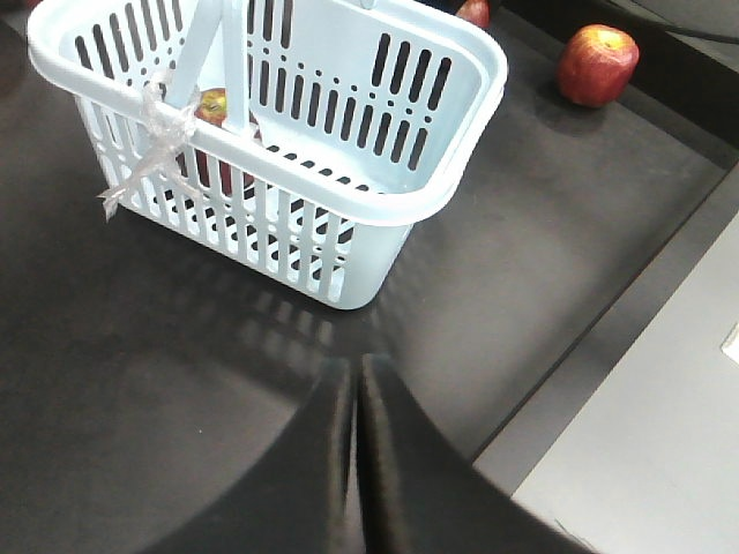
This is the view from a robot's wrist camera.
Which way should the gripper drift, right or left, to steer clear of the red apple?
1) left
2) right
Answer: 1)
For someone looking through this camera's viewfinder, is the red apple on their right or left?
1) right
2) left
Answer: 1)
